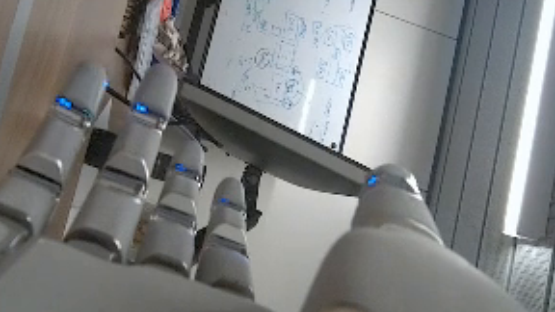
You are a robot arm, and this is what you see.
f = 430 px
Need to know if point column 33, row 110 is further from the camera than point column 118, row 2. No
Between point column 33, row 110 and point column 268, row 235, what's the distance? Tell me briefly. About 2.05 metres.
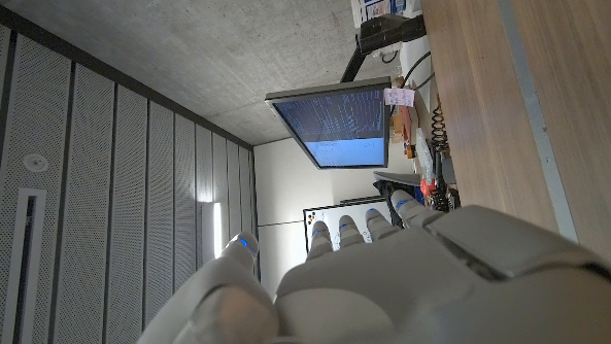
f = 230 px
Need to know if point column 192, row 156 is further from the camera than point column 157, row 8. Yes
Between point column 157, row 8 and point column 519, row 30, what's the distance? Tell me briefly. About 1.38 metres.
